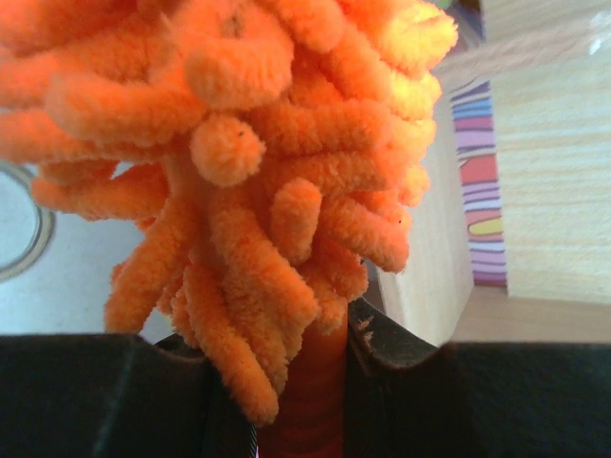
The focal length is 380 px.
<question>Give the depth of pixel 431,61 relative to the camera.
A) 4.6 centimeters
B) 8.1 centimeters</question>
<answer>B)</answer>
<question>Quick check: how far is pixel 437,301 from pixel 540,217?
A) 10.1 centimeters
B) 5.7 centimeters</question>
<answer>A)</answer>
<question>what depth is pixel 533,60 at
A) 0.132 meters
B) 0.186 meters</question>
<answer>A)</answer>
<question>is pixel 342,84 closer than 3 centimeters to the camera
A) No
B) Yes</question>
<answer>A)</answer>
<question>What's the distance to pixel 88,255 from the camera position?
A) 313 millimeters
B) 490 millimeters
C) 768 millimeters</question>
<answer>A)</answer>
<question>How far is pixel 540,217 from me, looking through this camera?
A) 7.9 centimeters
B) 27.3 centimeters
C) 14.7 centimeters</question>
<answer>B)</answer>
